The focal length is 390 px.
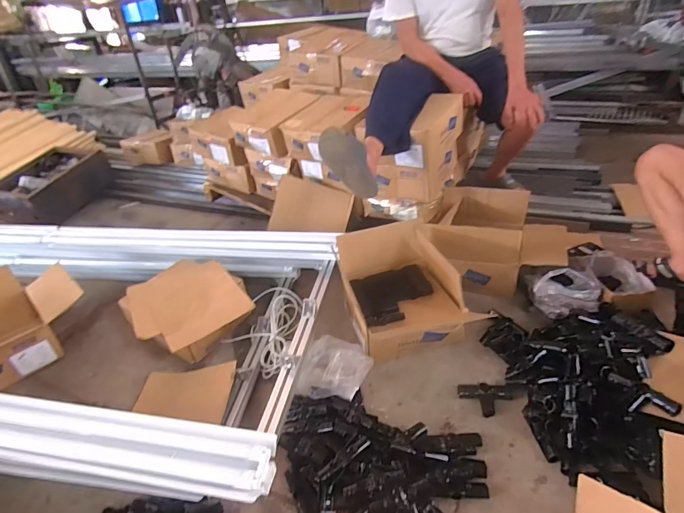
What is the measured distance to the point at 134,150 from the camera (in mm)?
2490

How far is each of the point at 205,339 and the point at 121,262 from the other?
81.8 cm

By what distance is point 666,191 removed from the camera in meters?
1.260

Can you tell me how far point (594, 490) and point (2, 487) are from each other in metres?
1.349

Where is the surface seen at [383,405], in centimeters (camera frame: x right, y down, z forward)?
(10.8, 39.2, 103.3)

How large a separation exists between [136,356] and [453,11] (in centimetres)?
167.1

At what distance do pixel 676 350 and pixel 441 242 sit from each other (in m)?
0.640

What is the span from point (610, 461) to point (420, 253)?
72.2cm

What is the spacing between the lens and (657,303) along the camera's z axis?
3.998 feet

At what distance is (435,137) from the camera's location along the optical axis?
126.3 cm

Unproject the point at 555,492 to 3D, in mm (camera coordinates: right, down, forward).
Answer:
(449, 496, 825)

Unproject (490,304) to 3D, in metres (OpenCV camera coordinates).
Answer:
(0.500, 0.162, 1.325)

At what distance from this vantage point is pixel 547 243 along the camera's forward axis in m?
1.315

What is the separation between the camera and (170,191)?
2.515 metres

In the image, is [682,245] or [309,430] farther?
[682,245]

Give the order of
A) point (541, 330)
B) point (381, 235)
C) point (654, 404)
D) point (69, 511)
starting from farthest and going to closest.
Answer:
1. point (381, 235)
2. point (541, 330)
3. point (69, 511)
4. point (654, 404)

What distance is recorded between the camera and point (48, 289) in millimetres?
1306

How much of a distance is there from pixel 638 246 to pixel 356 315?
3.989 ft

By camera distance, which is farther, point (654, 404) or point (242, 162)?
point (242, 162)

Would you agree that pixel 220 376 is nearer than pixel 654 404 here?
No

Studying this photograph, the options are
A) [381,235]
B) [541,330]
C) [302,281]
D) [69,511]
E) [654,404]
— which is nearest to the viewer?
[654,404]

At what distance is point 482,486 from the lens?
0.832 m

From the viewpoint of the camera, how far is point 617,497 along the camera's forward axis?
645mm
